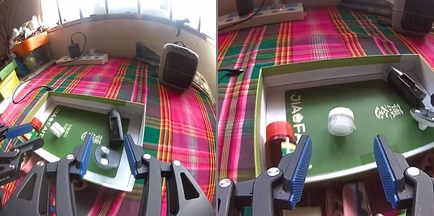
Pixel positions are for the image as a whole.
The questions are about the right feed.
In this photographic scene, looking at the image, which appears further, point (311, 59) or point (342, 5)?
point (342, 5)

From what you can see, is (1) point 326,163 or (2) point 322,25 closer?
(1) point 326,163

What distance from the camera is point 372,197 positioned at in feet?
0.469

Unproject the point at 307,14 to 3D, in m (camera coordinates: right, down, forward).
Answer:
(-0.055, -0.248, 0.401)

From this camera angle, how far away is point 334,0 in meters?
0.441

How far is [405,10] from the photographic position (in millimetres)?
303

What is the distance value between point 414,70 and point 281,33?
276 millimetres

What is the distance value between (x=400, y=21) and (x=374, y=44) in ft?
0.343

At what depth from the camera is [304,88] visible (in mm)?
225

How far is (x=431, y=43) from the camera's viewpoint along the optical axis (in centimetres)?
34.4

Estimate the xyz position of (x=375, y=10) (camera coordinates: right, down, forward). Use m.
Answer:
(0.141, -0.285, 0.419)

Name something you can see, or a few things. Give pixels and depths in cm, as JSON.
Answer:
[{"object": "small heater", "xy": [414, 9], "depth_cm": 29.7}, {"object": "red-capped bottle", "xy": [279, 133], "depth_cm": 15.0}, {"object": "shallow box", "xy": [341, 62], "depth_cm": 22.0}, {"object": "white jar", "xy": [340, 121], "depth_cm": 16.8}, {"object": "dark round disc", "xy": [425, 116], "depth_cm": 17.6}, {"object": "power strip", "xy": [257, 18], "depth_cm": 34.5}]

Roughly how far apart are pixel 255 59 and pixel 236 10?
29.2 centimetres

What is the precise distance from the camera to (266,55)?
0.903ft

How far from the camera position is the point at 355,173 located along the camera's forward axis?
0.417 feet

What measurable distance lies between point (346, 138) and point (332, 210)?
80 mm

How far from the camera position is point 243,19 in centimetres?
33.9

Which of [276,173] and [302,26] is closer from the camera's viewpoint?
[276,173]
